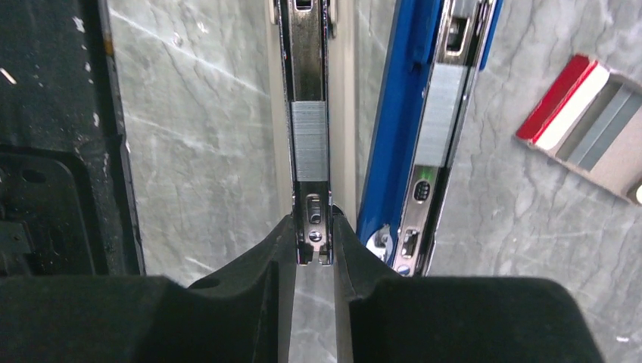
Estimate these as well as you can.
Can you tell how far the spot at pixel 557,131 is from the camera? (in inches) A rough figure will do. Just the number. 5
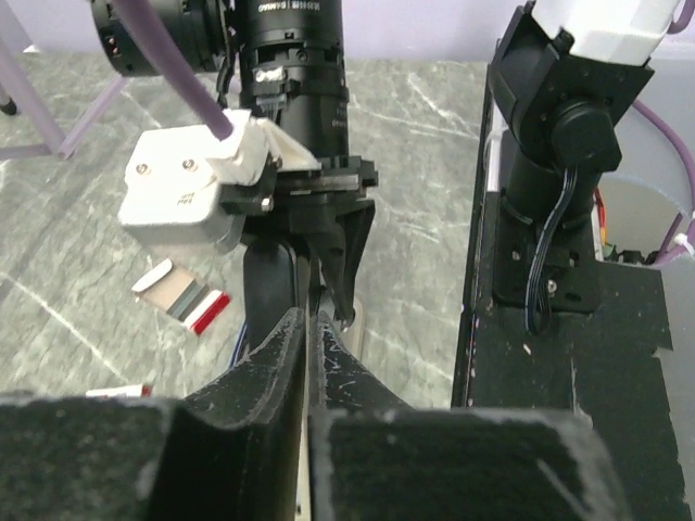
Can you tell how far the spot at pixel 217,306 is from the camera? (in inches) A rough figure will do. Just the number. 14
